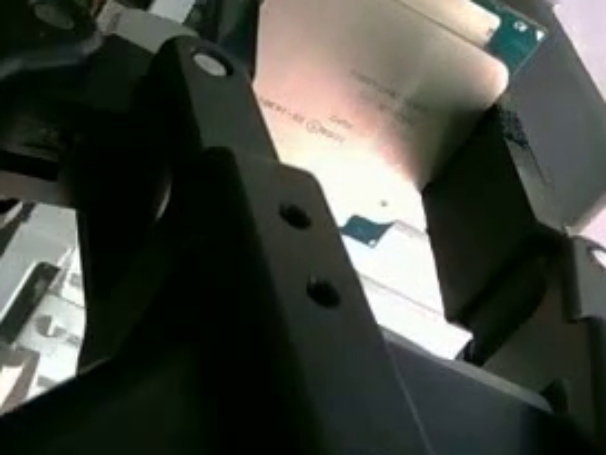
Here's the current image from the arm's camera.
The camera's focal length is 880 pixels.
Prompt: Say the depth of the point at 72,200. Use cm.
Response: Close to 11.0 cm.

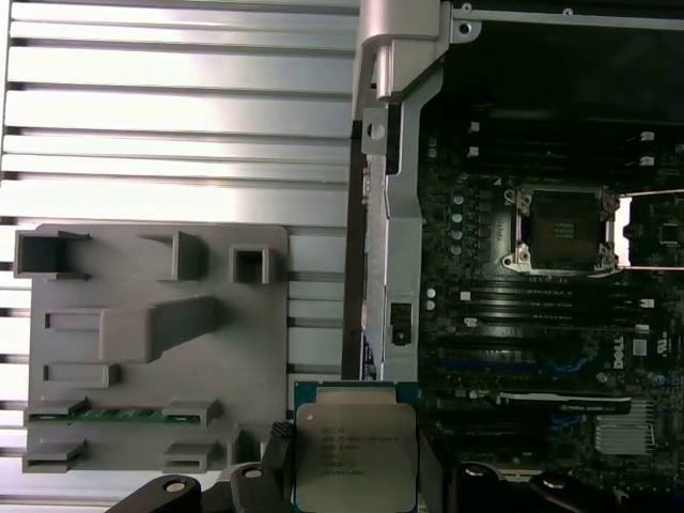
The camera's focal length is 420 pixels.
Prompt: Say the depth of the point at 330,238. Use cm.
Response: Close to 36.7 cm.

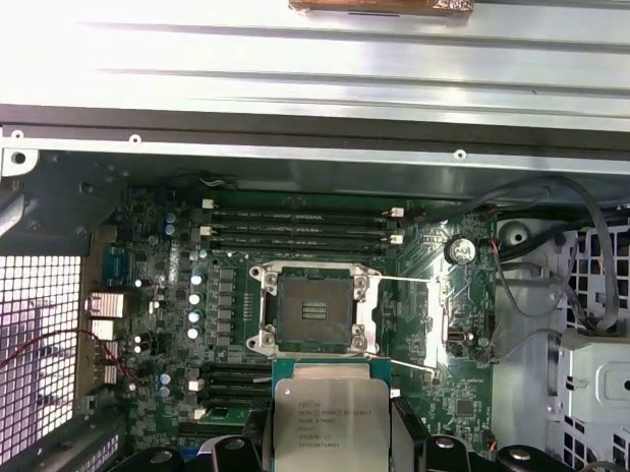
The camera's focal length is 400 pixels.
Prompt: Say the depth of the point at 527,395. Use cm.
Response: Close to 32.7 cm.

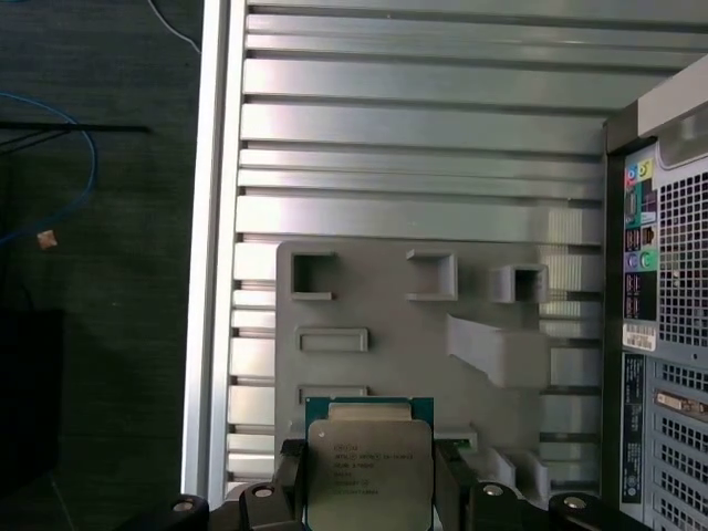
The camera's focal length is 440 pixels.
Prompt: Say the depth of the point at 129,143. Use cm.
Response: Close to 120.4 cm.

